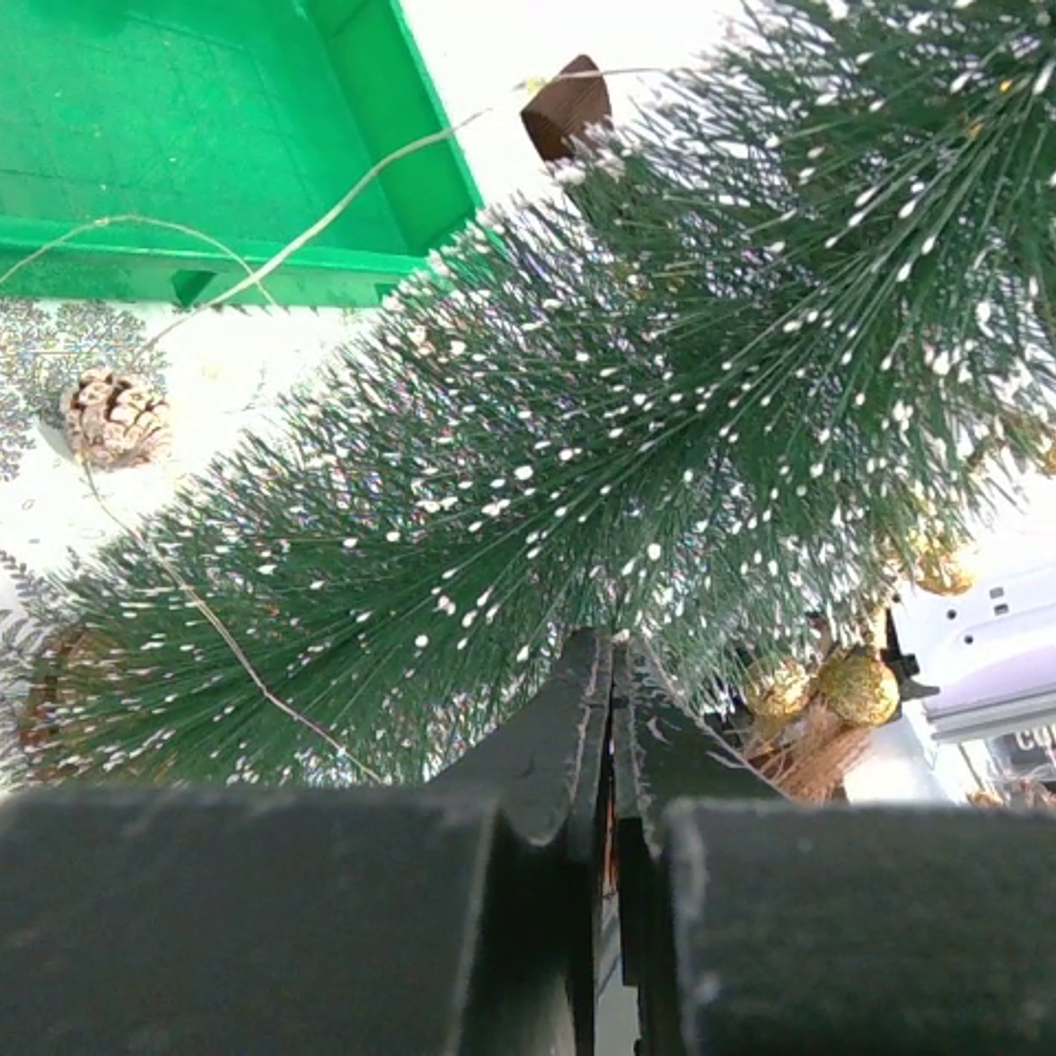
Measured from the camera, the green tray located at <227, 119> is 459 millimetres away.
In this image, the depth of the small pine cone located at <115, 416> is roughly 354 millimetres.
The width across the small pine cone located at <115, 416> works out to 40 millimetres.
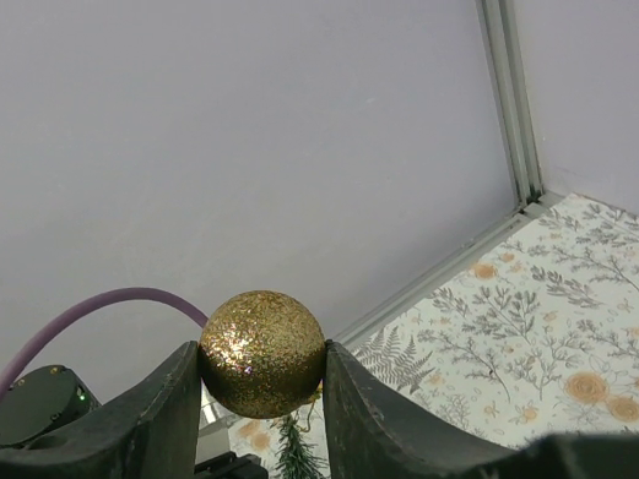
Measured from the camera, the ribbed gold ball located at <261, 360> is 128 millimetres away.
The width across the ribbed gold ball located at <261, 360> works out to 35 millimetres.
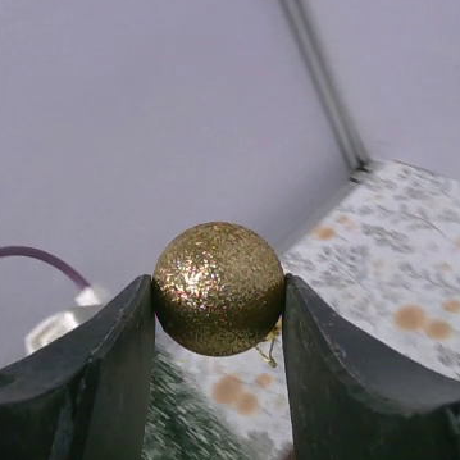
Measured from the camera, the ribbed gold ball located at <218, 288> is 128 millimetres away.
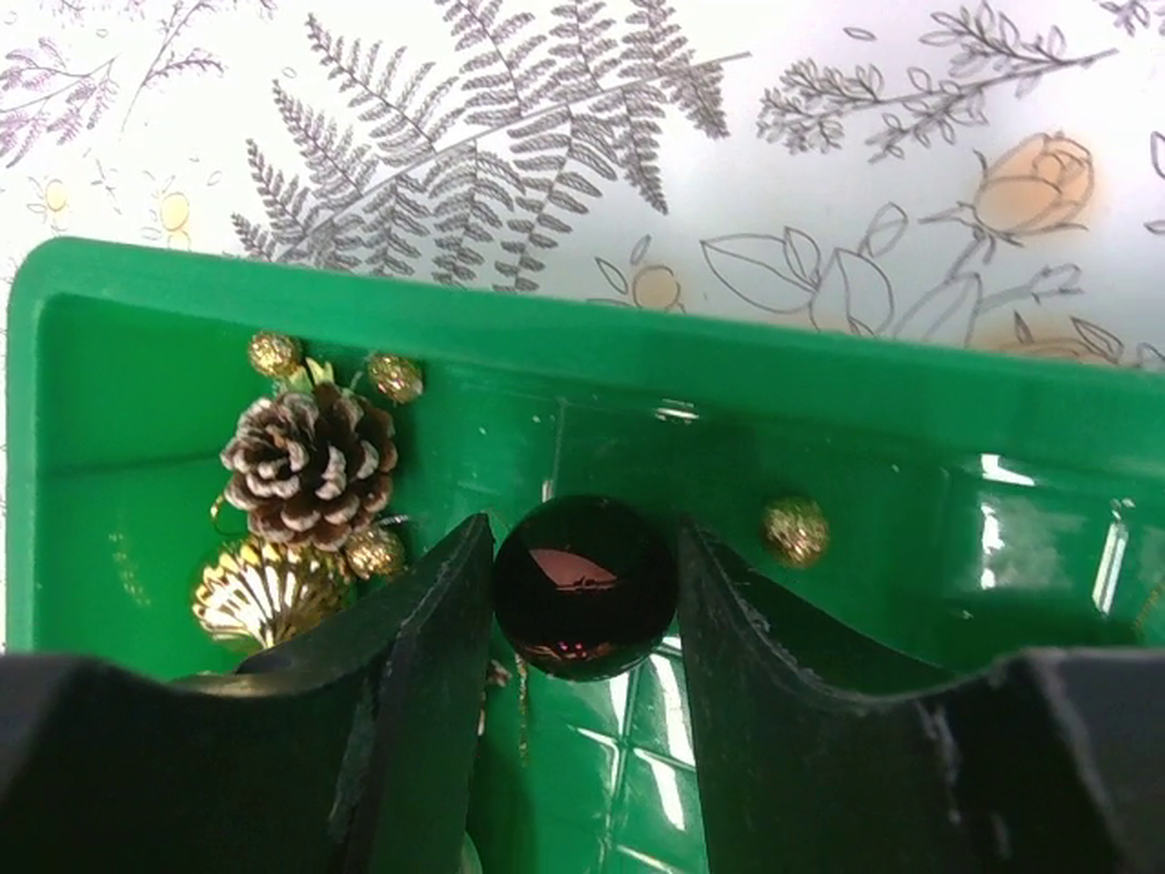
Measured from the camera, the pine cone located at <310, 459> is 155 millimetres away.
